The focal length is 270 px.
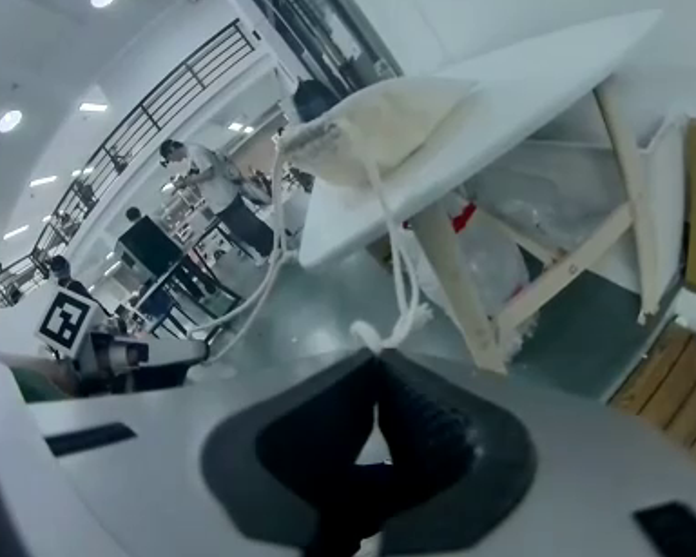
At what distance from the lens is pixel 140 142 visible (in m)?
5.164

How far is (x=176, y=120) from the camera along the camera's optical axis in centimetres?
501.0

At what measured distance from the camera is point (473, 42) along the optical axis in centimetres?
63.0

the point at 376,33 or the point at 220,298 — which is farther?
the point at 220,298

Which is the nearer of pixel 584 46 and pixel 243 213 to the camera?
pixel 584 46

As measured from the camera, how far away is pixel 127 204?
567.9 cm

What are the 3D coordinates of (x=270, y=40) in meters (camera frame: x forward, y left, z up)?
(3.759, 1.576, 4.258)

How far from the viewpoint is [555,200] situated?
0.649m

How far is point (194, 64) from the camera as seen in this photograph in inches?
178.40

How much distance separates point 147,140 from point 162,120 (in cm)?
58.4

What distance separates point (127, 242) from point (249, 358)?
144.2 centimetres

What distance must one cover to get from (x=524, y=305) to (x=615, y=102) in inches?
14.32

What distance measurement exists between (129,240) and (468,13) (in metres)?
2.813

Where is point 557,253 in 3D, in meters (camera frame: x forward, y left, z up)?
(0.442, -0.404, 0.031)

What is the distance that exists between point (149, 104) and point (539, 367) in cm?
775.5

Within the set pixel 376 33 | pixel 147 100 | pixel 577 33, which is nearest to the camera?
pixel 577 33

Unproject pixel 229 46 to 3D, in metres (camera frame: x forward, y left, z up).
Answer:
(4.398, 2.812, 4.884)

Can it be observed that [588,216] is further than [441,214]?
Yes

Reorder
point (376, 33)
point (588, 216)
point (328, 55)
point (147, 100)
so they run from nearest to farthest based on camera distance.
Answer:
point (588, 216)
point (376, 33)
point (328, 55)
point (147, 100)

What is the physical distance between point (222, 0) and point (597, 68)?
7599mm

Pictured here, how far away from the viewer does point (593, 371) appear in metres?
0.588

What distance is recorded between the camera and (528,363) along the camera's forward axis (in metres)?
0.742

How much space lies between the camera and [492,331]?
427 mm
